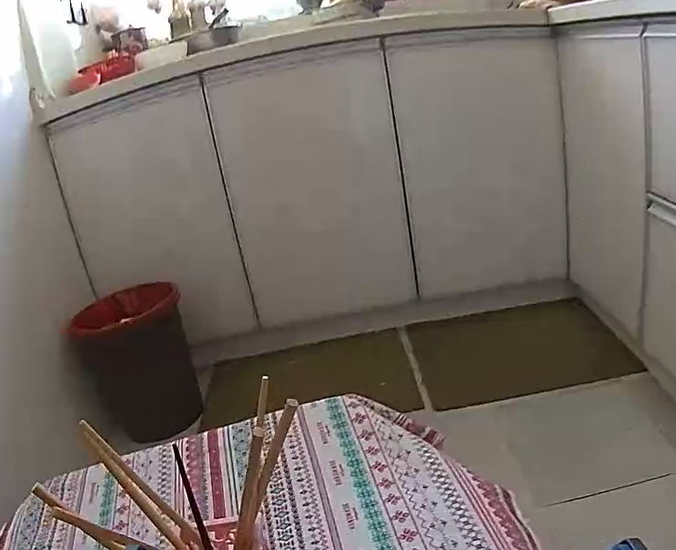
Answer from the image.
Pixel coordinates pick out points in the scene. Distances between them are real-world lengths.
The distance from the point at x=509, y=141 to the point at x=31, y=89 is 112.9 cm.
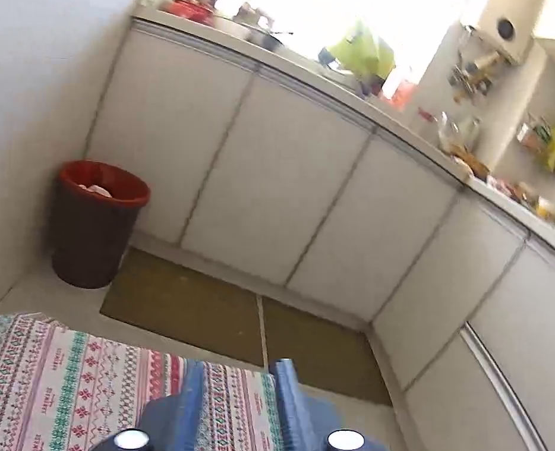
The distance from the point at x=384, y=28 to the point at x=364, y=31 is 38.4 cm.
